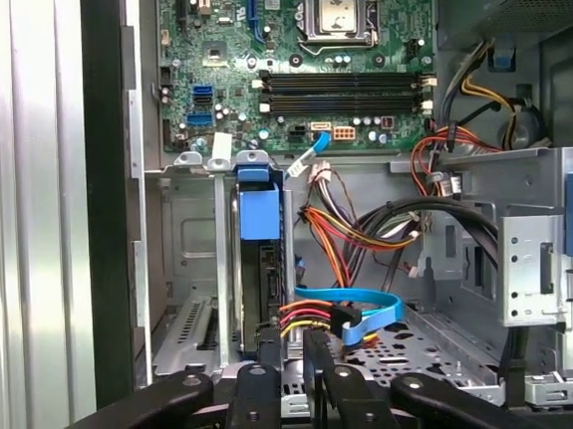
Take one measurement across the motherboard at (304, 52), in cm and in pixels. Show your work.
True size ≈ 25.0 cm
Edge pixels: (159, 52), (432, 52)
Apparent size = 432 - 159 = 273 px
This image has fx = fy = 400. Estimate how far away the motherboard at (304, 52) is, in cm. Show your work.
Depth = focal length * true size / apparent size = 400 * 25.0 / 273 = 36.6 cm
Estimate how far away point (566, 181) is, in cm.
21.6
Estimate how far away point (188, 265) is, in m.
0.370
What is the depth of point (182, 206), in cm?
37.0
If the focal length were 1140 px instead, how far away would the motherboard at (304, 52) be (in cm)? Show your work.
Depth = focal length * true size / apparent size = 1140 * 25.0 / 273 = 104.4 cm
